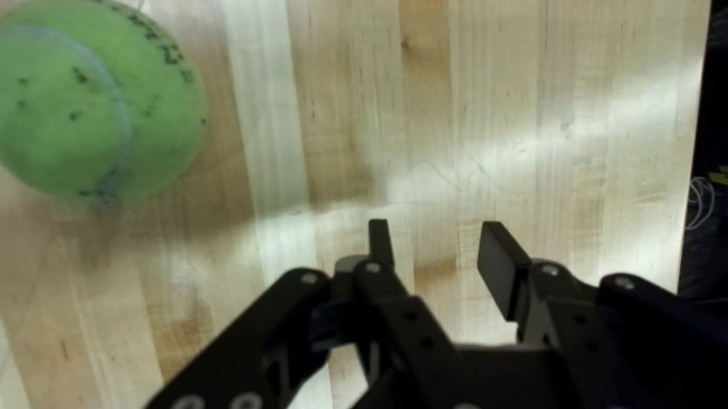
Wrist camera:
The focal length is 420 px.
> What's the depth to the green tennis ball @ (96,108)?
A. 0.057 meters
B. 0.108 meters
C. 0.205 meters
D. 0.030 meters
B
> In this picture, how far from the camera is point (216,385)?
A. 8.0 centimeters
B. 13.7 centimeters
A
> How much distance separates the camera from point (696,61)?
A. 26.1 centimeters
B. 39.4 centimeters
A
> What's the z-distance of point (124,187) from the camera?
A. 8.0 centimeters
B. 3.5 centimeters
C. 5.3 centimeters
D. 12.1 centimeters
D
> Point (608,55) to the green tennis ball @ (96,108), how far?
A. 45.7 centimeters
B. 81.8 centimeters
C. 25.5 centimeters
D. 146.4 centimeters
C
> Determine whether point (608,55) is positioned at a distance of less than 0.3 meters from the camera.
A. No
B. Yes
B
